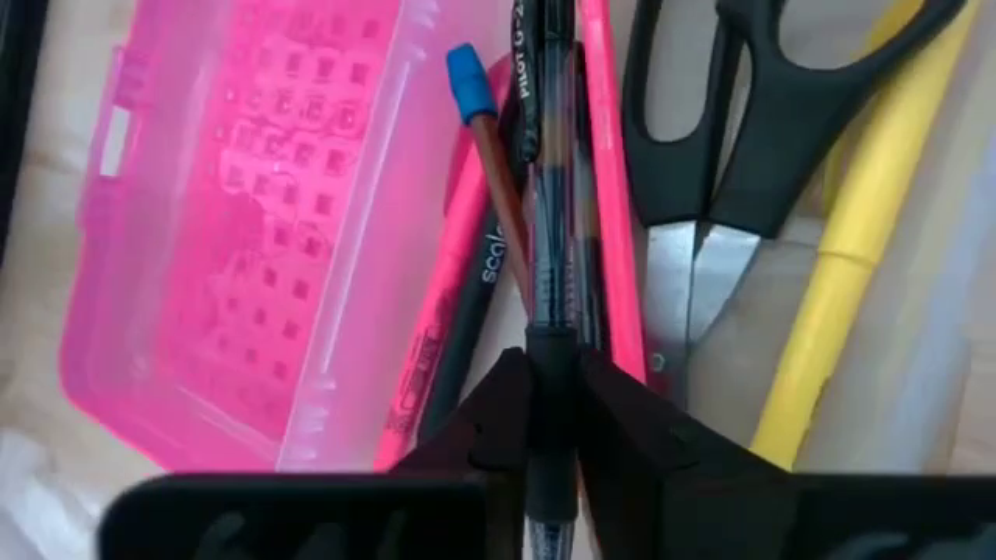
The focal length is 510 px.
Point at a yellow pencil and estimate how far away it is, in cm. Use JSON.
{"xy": [848, 251], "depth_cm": 9.6}
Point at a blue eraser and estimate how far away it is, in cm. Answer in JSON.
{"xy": [470, 84], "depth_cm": 13.3}
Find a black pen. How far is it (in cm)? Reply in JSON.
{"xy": [548, 234], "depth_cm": 9.6}
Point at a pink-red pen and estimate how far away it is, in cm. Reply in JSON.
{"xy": [606, 173], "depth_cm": 11.7}
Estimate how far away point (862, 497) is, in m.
0.034
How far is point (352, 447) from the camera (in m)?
0.154
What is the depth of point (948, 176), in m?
0.094
